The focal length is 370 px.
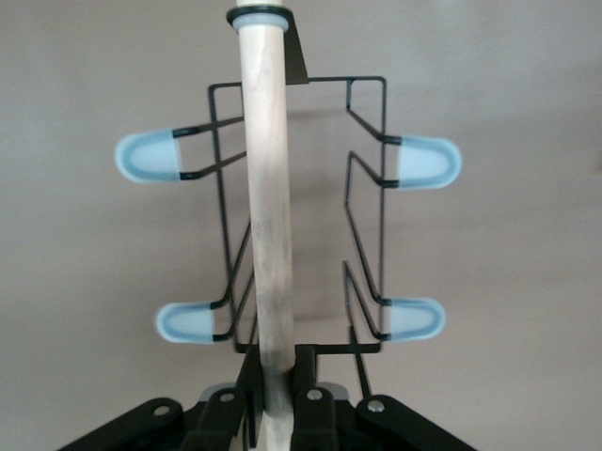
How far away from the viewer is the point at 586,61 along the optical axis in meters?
0.36

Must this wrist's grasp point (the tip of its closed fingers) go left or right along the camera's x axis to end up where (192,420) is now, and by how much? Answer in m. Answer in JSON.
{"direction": "left", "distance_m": 0.025}

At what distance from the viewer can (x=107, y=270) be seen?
44.8cm

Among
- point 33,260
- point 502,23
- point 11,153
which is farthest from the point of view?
point 33,260

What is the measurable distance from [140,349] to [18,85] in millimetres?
338

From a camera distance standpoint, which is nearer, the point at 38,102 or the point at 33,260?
the point at 38,102

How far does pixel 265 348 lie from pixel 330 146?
0.967 feet

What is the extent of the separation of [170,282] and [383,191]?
27.7 centimetres

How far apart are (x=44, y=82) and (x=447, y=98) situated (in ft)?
1.41

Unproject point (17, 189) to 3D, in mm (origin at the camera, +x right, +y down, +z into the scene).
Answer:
(-337, -47, 425)

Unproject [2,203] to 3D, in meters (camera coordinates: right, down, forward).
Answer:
(-0.359, -0.031, 0.430)

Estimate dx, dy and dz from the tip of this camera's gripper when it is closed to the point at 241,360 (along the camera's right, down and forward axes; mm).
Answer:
(-71, 109, 311)

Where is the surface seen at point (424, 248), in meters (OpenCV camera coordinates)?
(0.139, 0.022, 0.419)

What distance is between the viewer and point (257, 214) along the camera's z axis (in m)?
0.12

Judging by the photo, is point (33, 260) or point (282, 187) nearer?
point (282, 187)

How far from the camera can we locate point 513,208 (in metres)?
0.40

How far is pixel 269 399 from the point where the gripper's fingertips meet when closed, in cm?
2.5

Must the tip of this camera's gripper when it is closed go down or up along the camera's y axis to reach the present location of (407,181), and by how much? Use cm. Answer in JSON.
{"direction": "up", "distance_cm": 8.1}

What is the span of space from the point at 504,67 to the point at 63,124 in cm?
47.3

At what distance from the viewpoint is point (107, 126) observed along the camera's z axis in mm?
400

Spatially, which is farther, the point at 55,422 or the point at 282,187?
the point at 55,422

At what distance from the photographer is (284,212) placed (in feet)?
0.41

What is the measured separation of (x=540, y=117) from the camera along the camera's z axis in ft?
1.23

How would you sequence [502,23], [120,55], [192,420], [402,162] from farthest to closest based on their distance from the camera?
[120,55] → [502,23] → [402,162] → [192,420]

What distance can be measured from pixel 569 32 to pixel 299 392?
16.76 inches

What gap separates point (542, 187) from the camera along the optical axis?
15.50 inches

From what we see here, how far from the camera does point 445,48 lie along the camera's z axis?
0.36 metres
